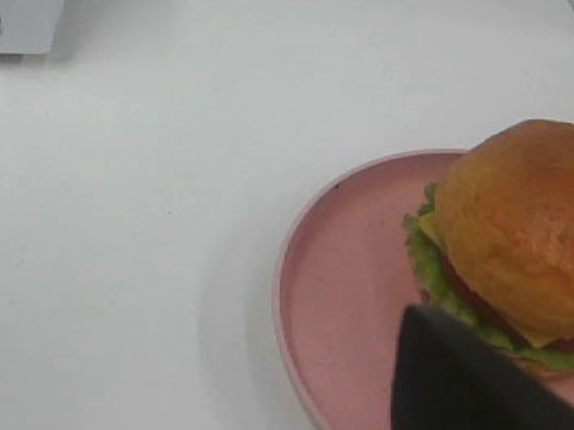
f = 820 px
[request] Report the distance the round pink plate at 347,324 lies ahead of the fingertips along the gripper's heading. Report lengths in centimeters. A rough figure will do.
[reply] 23 centimeters
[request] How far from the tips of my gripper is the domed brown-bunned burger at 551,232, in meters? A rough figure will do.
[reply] 0.24 meters
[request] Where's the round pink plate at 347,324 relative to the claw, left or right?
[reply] Right
